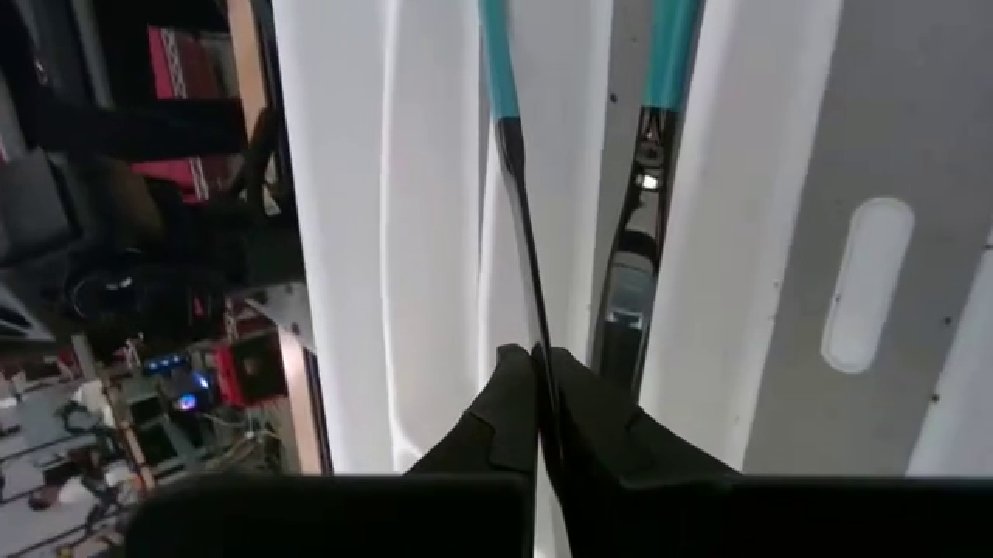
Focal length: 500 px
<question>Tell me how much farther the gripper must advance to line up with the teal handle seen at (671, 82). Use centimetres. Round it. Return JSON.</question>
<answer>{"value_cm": 4}</answer>
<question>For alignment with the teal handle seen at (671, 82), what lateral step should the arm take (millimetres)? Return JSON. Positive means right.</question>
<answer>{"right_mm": 33}</answer>
